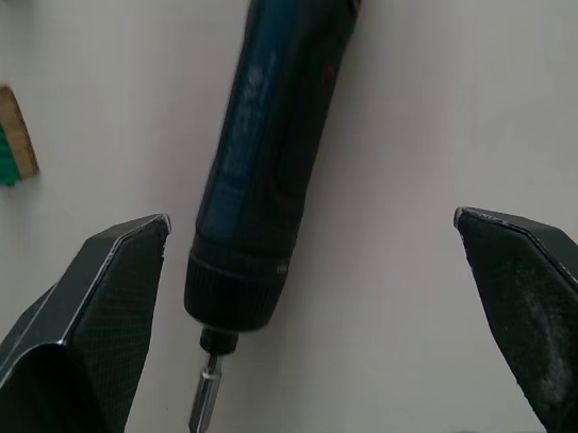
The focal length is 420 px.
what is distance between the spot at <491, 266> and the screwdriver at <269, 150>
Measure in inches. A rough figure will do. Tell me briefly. The straight-line distance between the spot at <491, 266> and the screwdriver at <269, 150> is 3 inches.
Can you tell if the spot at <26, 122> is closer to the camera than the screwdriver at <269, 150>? No
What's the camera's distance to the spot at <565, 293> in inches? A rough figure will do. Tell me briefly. From the viewpoint of this photo, the spot at <565, 293> is 3 inches away.
